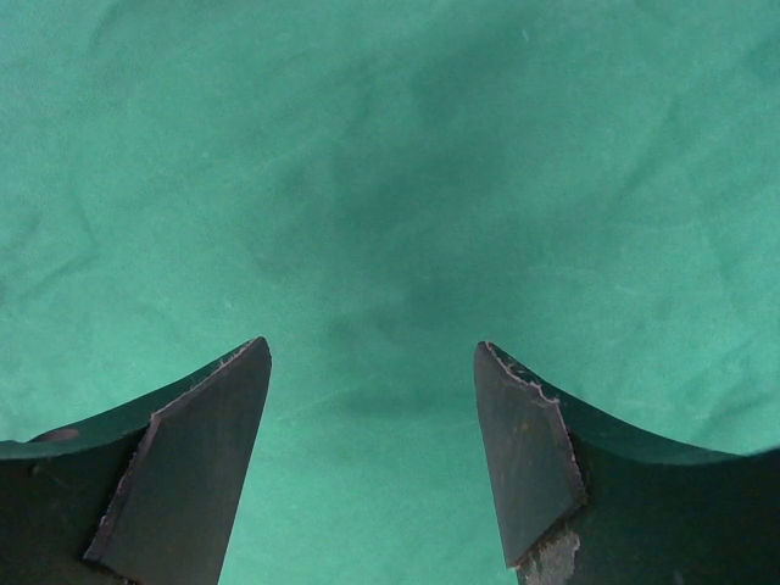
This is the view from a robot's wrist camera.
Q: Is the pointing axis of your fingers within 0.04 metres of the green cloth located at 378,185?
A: Yes
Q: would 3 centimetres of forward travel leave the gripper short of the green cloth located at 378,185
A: Yes
